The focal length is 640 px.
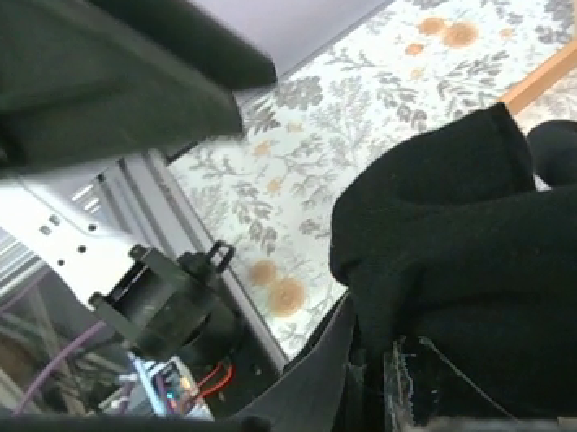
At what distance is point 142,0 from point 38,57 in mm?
60

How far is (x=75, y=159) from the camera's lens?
20.9 cm

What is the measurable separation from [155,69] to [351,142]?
50.9 cm

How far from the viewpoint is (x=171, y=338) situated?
1.688ft

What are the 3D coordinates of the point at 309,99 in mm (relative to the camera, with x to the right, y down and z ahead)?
(26, -135, 748)

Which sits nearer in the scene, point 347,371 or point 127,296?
point 347,371

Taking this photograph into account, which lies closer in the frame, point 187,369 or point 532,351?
point 532,351

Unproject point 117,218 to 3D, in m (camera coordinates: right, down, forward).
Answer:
(-0.194, 0.003, 0.771)

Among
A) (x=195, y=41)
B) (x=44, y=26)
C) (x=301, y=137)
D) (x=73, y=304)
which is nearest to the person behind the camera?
(x=44, y=26)

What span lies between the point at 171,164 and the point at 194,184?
0.050 m

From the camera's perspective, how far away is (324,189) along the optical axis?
672 millimetres

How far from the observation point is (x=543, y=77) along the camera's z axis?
23.99 inches

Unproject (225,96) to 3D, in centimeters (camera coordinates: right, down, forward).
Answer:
(-1.9, -3.6, 19.8)

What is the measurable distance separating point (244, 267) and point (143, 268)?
0.554 ft

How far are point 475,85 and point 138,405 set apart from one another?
47.2 cm

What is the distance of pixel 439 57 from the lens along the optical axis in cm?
70.3

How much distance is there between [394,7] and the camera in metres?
0.774

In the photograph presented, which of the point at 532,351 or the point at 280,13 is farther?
the point at 280,13

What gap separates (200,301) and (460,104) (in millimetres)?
340

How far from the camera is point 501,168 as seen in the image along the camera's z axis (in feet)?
0.360

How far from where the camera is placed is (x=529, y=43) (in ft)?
2.170

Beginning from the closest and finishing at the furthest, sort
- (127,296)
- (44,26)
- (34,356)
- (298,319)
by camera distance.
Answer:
(44,26)
(127,296)
(298,319)
(34,356)

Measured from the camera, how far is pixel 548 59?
0.615 m
